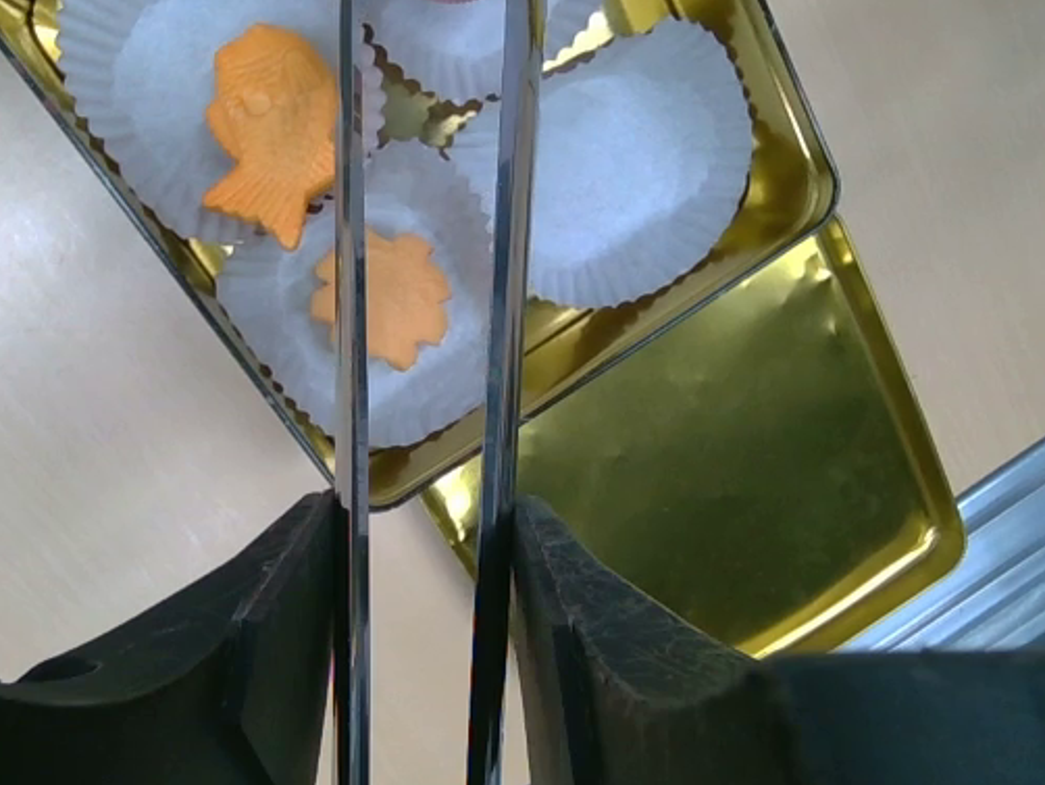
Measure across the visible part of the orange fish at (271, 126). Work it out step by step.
Actual size: about 5.7 cm
Endpoints: (265, 228), (278, 27)
Apparent size = sqrt((278 - 265)^2 + (228 - 27)^2) = 201 px
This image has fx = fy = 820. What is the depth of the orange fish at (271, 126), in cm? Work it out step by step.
Distance from the camera = focal length * actual size / apparent size = 820 * 5.7 / 201 = 23.3 cm
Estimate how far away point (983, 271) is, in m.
0.311
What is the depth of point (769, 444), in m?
0.315
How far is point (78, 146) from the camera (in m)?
0.195
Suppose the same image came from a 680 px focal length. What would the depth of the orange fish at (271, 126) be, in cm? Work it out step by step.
Distance from the camera = focal length * actual size / apparent size = 680 * 5.7 / 201 = 19.3 cm
